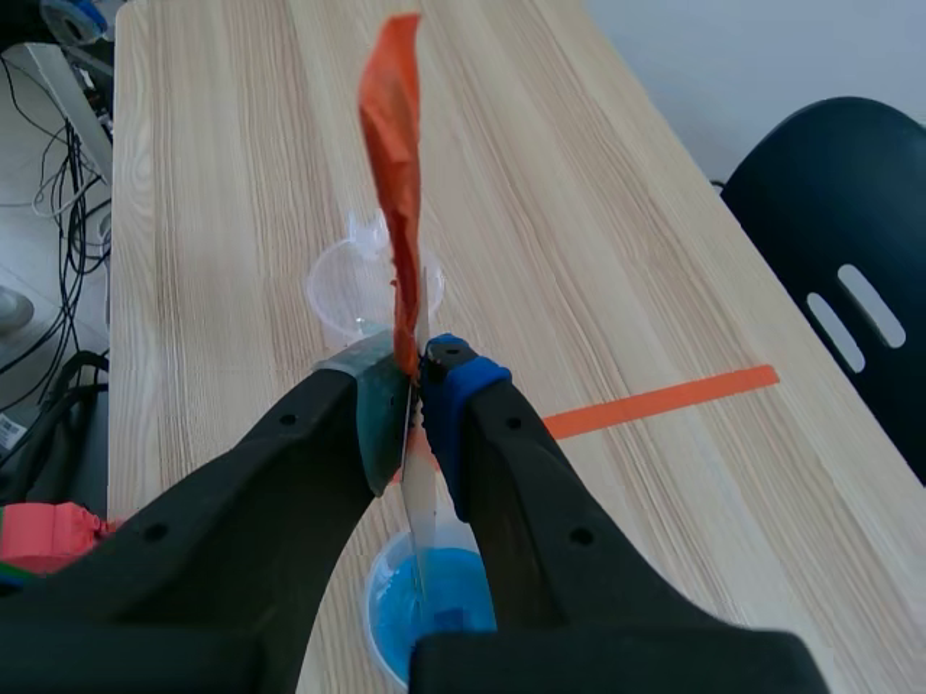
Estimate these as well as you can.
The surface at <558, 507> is thirty-five centimetres above the tabletop.
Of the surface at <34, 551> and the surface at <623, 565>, the surface at <34, 551> is lower.
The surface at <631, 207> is zero centimetres above the tabletop.
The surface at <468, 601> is two centimetres above the tabletop.
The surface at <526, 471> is thirty-four centimetres above the tabletop.
